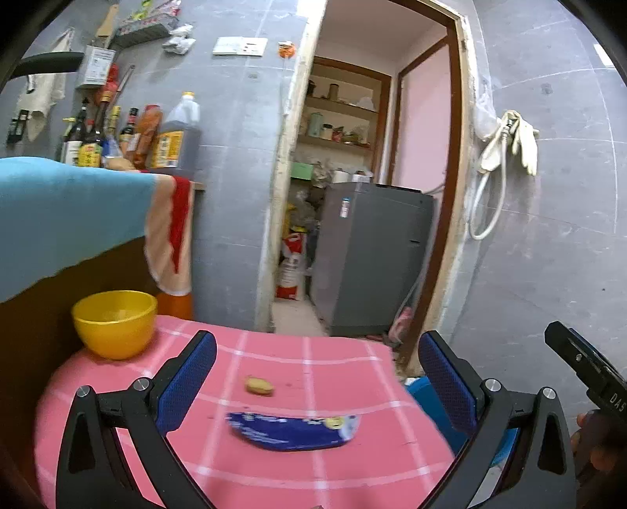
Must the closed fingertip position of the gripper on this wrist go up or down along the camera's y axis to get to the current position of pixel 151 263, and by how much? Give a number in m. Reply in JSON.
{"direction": "up", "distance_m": 0.036}

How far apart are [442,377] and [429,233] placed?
132.1 centimetres

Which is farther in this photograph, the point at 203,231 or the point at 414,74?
the point at 414,74

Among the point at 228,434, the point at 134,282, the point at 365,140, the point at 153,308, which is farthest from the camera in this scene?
the point at 365,140

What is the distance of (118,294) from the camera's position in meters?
0.292

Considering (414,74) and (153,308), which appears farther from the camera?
(414,74)

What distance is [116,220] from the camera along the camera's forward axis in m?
0.256

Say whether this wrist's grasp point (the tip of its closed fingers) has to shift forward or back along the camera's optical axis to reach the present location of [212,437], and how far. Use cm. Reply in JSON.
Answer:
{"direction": "forward", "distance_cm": 5.0}

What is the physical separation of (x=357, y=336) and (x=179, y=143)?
1.266 metres

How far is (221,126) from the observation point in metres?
0.602

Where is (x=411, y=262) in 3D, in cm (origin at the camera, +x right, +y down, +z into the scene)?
(53.6, -1.1, 126.3)

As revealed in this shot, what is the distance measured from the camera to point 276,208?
28.03 inches

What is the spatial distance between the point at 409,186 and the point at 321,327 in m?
1.123

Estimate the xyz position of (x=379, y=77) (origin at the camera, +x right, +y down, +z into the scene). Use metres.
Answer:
(0.596, -1.716, 1.655)

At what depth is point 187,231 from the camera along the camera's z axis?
0.528 metres

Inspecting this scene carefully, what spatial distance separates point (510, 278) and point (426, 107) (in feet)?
4.205

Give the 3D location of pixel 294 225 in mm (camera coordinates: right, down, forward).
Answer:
(-148, -286, 1755)

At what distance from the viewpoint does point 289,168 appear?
699 millimetres

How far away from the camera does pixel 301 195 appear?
66.05 inches

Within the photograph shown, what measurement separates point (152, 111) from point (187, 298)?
540mm

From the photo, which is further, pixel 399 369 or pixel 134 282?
pixel 399 369

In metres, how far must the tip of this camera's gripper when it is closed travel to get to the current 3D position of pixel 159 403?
0.091

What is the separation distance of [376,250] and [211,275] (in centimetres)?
80.7

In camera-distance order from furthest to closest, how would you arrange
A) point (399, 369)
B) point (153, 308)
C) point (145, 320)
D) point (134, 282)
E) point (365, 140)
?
1. point (365, 140)
2. point (399, 369)
3. point (134, 282)
4. point (153, 308)
5. point (145, 320)

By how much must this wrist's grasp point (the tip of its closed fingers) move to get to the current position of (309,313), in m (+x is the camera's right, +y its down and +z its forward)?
(-0.034, 0.289, 1.443)

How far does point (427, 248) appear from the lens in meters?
1.247

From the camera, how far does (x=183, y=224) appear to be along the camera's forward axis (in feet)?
1.657
